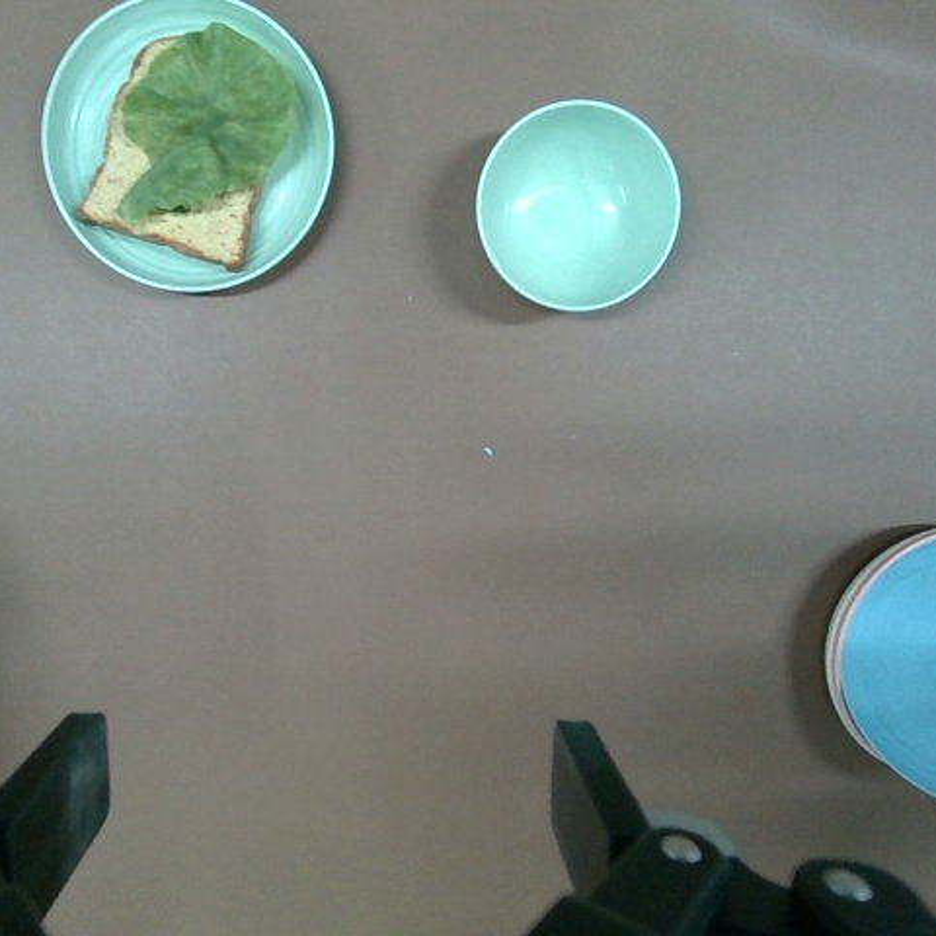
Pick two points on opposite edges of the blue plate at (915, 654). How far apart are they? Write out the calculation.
Actual size ≈ 18.1 cm
Edge pixels: (916, 543), (916, 784)
Size in the image = 784 - 543 = 241 px
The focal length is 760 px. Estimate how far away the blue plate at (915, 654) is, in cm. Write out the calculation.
Depth = focal length × actual size / size in the image = 760 × 18.1 / 241 = 57.1 cm
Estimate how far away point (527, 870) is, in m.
0.60
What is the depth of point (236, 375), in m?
0.56
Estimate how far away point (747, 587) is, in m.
0.58
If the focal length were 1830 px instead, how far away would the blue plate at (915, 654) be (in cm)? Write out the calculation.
Depth = focal length × actual size / size in the image = 1830 × 18.1 / 241 = 137.4 cm
